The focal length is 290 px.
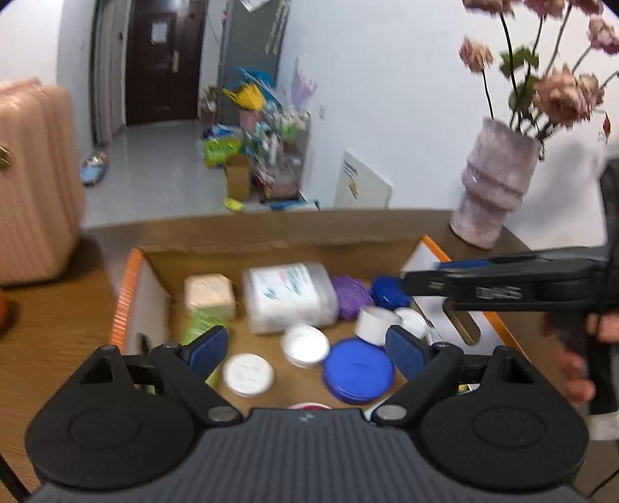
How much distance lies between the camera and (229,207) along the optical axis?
1902 millimetres

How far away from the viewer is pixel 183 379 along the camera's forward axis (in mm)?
71

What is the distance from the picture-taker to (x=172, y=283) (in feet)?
0.904

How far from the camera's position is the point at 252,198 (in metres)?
2.055

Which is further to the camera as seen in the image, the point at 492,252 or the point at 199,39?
the point at 199,39

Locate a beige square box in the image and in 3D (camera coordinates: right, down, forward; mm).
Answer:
[209, 294], at (-94, 35, 263)

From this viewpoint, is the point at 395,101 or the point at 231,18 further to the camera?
the point at 231,18

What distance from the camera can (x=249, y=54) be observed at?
2.151m

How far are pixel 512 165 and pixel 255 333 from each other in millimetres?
474

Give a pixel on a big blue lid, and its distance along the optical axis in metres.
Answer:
(358, 370), 0.243 metres

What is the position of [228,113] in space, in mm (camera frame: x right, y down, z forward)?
(-773, -1392, 2479)

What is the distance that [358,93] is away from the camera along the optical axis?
1227 millimetres

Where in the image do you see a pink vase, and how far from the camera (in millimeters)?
(495, 182), 415 millimeters

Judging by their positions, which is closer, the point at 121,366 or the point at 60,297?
the point at 121,366

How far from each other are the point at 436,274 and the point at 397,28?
1.217 metres

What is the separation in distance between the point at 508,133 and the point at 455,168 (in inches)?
17.57

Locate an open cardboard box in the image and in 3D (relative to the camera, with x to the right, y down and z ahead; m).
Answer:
[271, 248], at (-0.037, -0.009, 0.287)

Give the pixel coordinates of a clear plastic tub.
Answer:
(288, 298)

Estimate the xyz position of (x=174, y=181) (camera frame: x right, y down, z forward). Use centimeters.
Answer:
(-111.3, -63.0, 216.6)

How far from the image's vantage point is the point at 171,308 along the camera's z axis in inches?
10.95

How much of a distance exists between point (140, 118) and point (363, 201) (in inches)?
156.66

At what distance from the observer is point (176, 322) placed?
0.266 metres
